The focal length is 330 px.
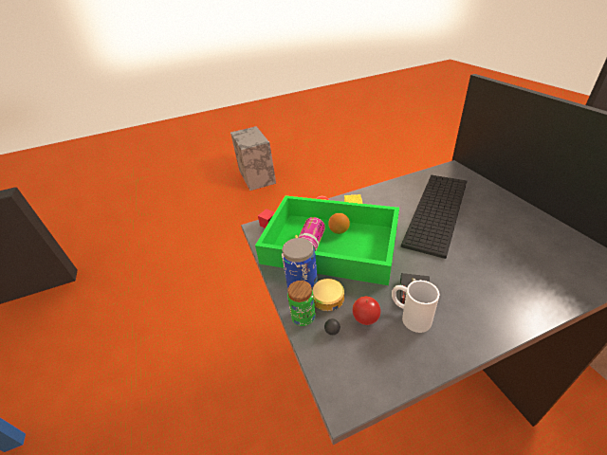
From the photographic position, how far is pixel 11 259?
209.4 cm

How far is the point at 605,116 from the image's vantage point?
0.843 meters

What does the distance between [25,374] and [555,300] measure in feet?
7.991

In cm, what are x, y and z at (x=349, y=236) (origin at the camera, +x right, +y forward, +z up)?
(14.6, 105.9, -2.9)

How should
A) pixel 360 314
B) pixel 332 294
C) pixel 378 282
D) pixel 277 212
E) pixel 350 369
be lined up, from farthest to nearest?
pixel 277 212
pixel 378 282
pixel 332 294
pixel 360 314
pixel 350 369

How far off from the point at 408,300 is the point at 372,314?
0.088 m

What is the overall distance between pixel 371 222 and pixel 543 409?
107.7cm

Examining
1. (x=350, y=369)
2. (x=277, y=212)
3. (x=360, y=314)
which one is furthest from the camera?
(x=277, y=212)

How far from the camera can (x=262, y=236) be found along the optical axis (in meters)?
0.982

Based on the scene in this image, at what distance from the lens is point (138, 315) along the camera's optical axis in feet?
6.774

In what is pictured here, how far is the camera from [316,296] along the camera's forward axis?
84.3cm

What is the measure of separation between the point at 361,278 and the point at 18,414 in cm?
190.5

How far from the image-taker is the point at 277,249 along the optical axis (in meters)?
0.936

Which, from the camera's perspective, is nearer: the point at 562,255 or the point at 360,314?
the point at 360,314

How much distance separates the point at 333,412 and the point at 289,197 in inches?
26.53

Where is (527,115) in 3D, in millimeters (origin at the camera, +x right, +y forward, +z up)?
(696, 1031, 348)

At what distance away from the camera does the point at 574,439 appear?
4.500ft

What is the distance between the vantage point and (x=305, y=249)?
0.821 meters

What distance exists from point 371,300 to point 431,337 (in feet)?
0.518

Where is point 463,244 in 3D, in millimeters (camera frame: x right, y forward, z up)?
(477, 993, -50)

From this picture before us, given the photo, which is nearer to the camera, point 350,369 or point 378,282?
point 350,369

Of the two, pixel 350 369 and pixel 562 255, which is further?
pixel 562 255

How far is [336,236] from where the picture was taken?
1.064 meters
